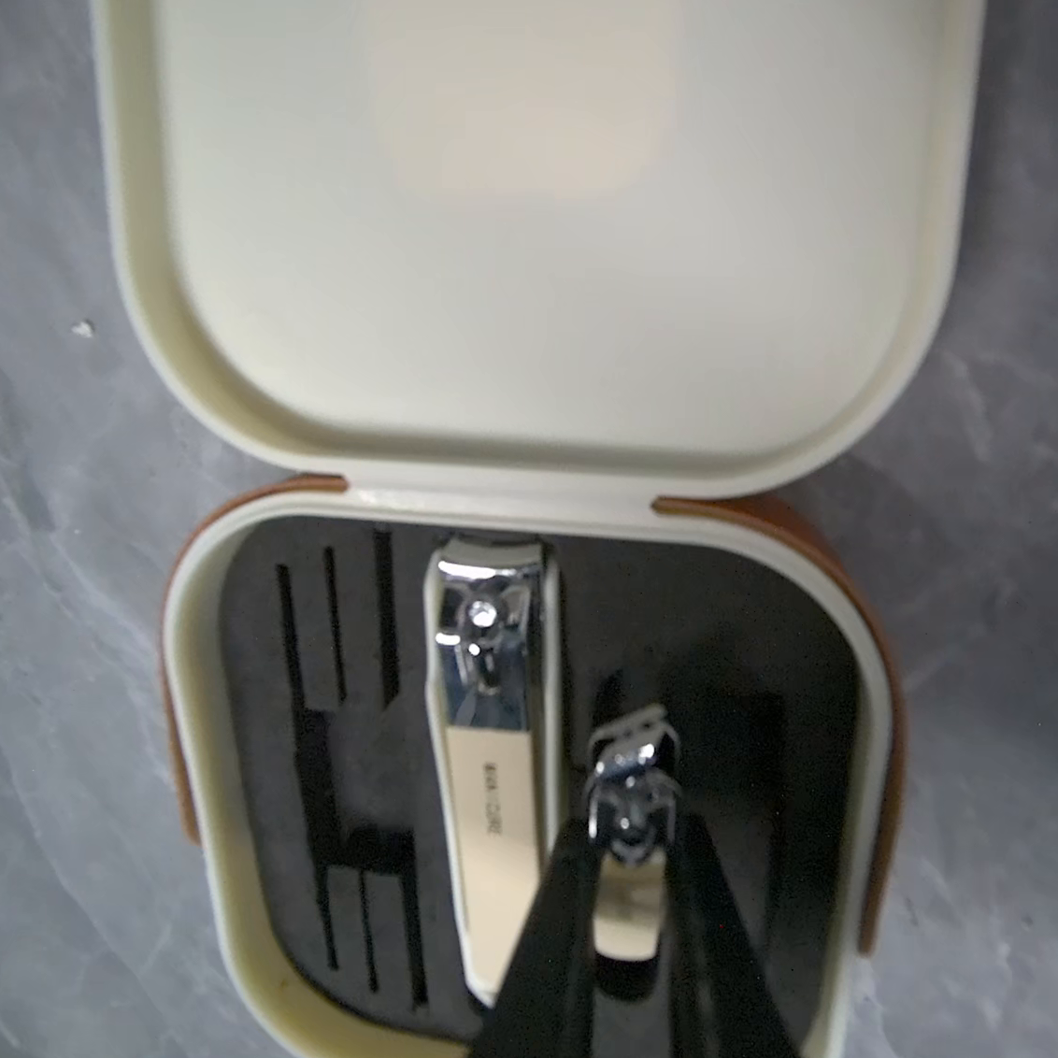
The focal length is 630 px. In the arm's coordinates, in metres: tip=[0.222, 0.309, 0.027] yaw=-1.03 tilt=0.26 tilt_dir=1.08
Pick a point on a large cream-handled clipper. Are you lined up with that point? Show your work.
Large cream-handled clipper: pixel (489, 726)
Spot straight below the gripper: (602, 859)
Gap right in the image ≈ -0.018 m
Gap up in the image ≈ 0.019 m
Image right, in the arm's axes = (cos(yaw), sin(yaw)) = (cos(-1.03), sin(-1.03)) = (0.515, -0.857)
Image up, in the arm's axes = (-sin(yaw), cos(yaw)) = (0.857, 0.515)
Move = gap right × image right + gap up × image up = -0.018 × (0.515, -0.857) + 0.019 × (0.857, 0.515) = (0.007, 0.025) m
New position = tip + move = (0.222, 0.309) + (0.007, 0.025) = (0.229, 0.334) m
Distance to move = √(0.007² + 0.025²) = 0.026 m
Lined up (within 0.02 m)? 0.026 ≥ 0.02, so no
